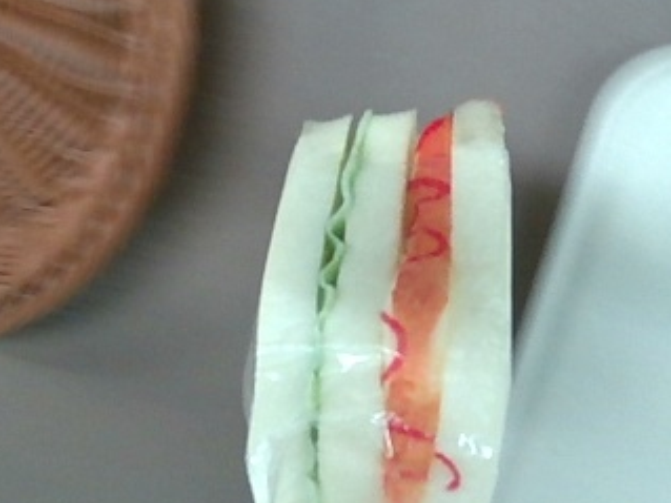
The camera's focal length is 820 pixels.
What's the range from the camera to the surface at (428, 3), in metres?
0.320 m from the camera.
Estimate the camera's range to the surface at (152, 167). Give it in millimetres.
I'd estimate 302 mm.
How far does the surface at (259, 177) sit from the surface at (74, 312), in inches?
That's roughly 4.5 in.
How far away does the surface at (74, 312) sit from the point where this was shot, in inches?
15.5 in.
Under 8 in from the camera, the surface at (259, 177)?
No.
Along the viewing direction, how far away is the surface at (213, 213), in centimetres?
Its depth is about 36.3 cm.
